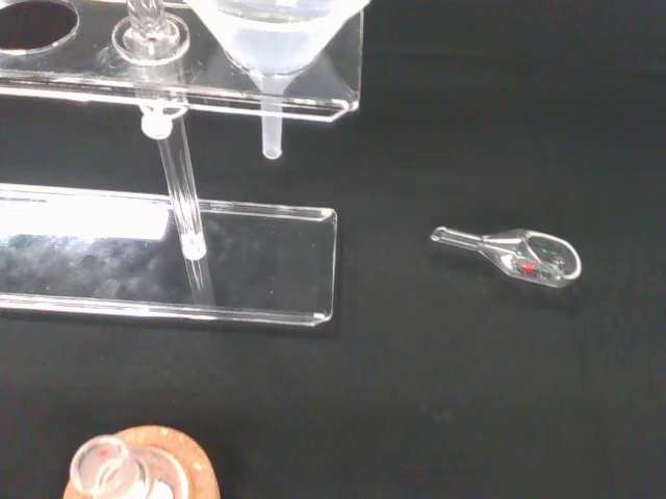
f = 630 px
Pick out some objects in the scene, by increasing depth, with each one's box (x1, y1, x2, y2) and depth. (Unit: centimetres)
- clear glass tube: [127, 0, 171, 56]; 29.5 cm
- clear glass tube: [157, 115, 207, 260]; 35.6 cm
- clear acrylic rack: [0, 0, 367, 326]; 45.1 cm

